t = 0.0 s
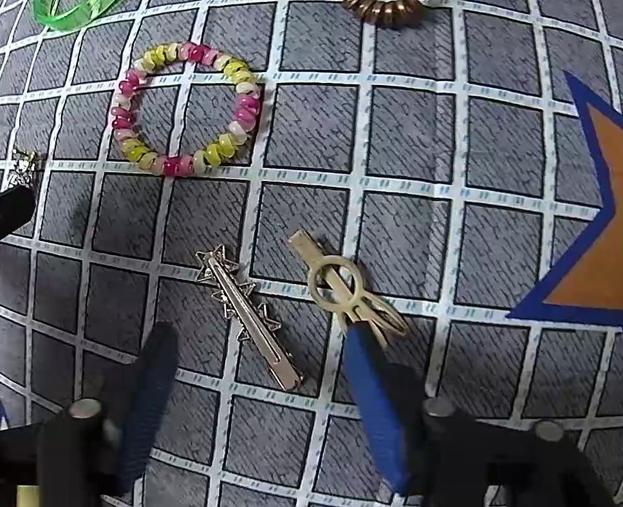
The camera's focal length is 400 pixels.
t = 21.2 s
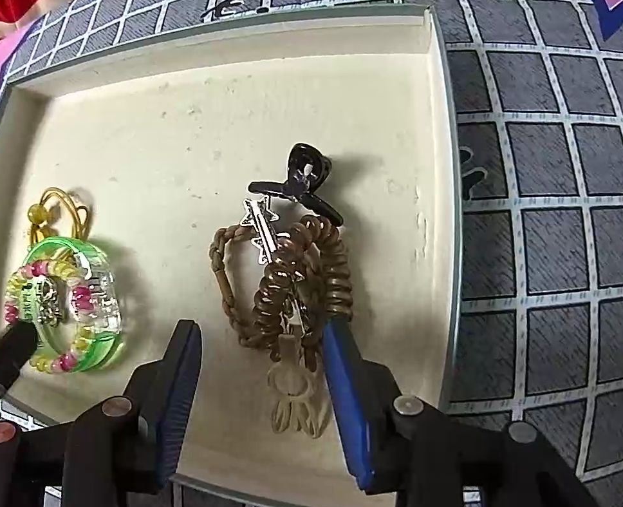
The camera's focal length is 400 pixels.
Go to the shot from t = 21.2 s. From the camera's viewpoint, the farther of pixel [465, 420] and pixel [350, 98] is pixel [350, 98].
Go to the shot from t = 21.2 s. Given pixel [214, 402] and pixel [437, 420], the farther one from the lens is pixel [214, 402].
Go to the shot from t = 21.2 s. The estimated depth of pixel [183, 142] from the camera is 197 millimetres.
